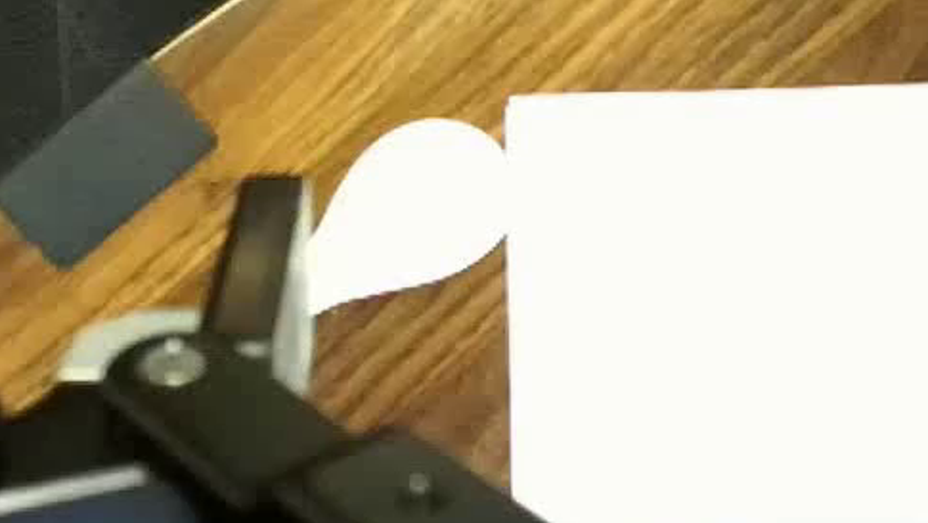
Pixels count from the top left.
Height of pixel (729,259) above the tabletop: 0.0 inches
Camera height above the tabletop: 13.1 inches
